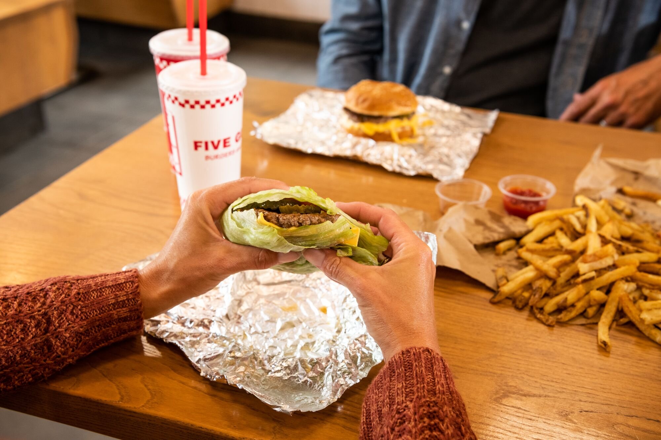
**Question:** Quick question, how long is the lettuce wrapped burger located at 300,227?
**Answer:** 5.7 inches

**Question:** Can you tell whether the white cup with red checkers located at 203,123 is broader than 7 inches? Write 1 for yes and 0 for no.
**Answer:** 0

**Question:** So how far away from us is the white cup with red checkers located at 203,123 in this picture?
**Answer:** 33.5 inches

